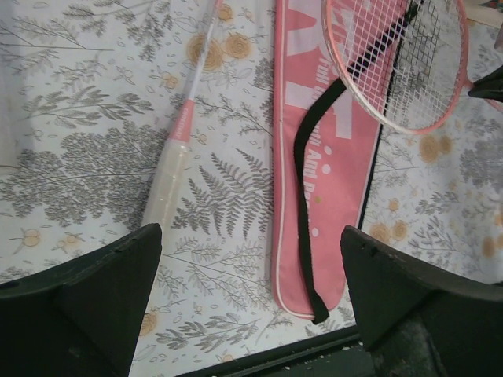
Fingertips to the strap @ 335,89, what's the distance in centimetres? Round it. 30
how far left-right is the pink cover @ 341,145 relative to the hand
[centimetres] Round it. Use signs: + is right. 11
How far must I translate sideways so my jaws align with the handle @ 161,204 in centimetres? Round it. Count right as positive. -8
how far in front of the tool tip is the pink cover @ 341,145, along the approach
[centimetres] Round it. 21
